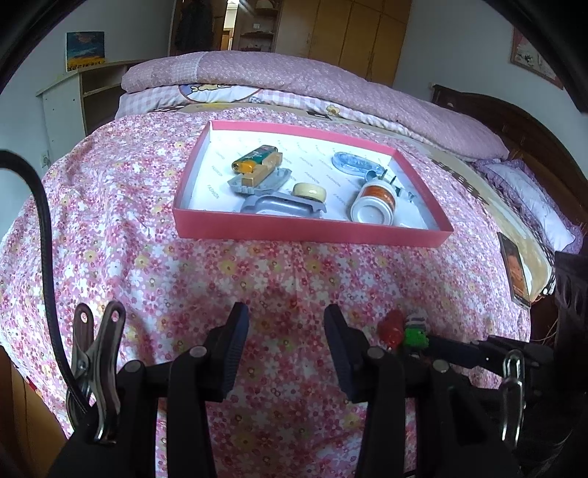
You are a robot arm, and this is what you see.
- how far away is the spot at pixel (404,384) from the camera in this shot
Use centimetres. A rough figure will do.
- 6 centimetres
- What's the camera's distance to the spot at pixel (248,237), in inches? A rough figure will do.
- 7 inches
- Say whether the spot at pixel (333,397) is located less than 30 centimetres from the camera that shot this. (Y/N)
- Y
